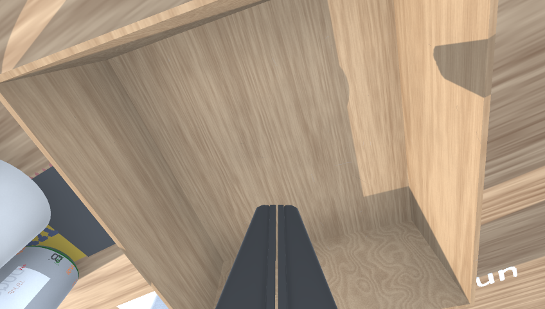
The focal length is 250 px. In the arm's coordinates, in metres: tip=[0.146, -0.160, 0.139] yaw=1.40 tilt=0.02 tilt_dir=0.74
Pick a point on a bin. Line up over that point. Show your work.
Bin: pixel (277, 132)
Going straight down, the gripper lands at: (275, 129)
Error right in the picture ≈ 0.001 m
Error up in the picture ≈ -0.002 m
Picture right, in the arm's axes = (cos(yaw), sin(yaw)) = (cos(1.40), sin(1.40)) = (0.170, 0.985)
Picture up, in the arm's axes = (-sin(yaw), cos(yaw)) = (-0.985, 0.170)
Move = error right × picture right + error up × picture up = 0.001 × (0.170, 0.985) + (-0.002) × (-0.985, 0.170) = (0.002, 0.001) m
New position = tip + move = (0.146, -0.160) + (0.002, 0.001) = (0.148, -0.159) m
Distance to move = √(0.002² + 0.001²) = 0.002 m
Already lined up (within 0.02 m)? 0.002 < 0.02, so yes
